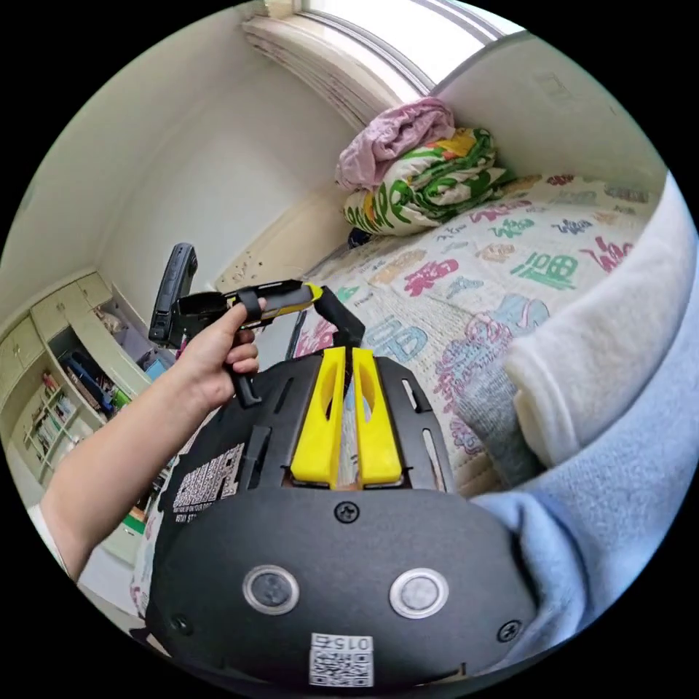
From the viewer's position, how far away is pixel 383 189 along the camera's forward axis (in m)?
1.225

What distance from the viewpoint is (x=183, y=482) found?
2.515 ft

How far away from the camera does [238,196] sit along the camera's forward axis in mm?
2800

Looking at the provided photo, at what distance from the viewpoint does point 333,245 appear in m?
3.413

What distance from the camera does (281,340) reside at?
1.339 meters

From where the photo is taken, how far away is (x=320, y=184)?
2.870 meters

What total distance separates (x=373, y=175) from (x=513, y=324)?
1624mm

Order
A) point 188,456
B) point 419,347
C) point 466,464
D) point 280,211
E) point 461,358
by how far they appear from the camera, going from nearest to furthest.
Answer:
point 466,464 → point 461,358 → point 419,347 → point 188,456 → point 280,211

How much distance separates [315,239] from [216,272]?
6.953 ft

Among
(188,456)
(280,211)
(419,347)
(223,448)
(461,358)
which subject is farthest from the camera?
(280,211)

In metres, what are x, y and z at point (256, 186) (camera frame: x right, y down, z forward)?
(-1.616, -3.026, 2.752)

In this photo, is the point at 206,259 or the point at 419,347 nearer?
the point at 419,347

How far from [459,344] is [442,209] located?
1370 millimetres

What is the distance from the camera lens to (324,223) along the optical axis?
10.578 feet

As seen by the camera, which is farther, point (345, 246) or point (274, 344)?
point (345, 246)

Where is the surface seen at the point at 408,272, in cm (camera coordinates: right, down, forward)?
(29.9, -39.4, 92.3)

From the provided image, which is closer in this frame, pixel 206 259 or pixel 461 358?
pixel 461 358

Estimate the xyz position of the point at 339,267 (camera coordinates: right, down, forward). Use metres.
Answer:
(-0.078, -1.006, 2.262)

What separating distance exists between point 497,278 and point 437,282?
222 millimetres

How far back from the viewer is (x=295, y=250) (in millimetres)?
3401

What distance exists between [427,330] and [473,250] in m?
0.520

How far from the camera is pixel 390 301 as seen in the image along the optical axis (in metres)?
0.802

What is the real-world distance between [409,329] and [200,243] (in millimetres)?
4531
